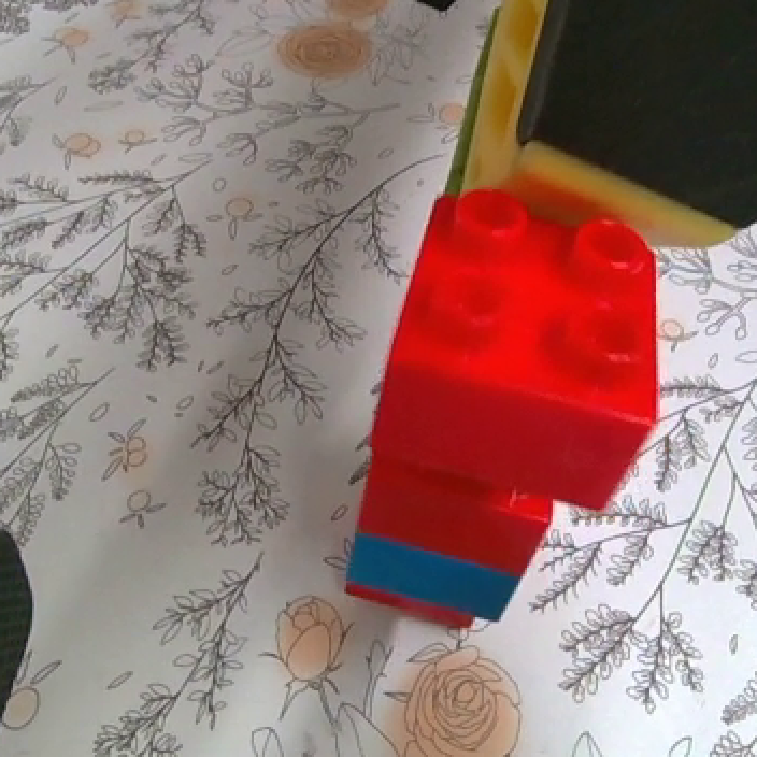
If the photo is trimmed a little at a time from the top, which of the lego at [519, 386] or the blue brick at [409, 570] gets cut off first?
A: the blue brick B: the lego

B

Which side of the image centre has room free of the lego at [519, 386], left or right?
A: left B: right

A

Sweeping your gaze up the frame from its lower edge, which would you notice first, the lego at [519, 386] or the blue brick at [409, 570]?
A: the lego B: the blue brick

B

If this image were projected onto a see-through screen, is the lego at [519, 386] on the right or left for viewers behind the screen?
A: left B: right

A

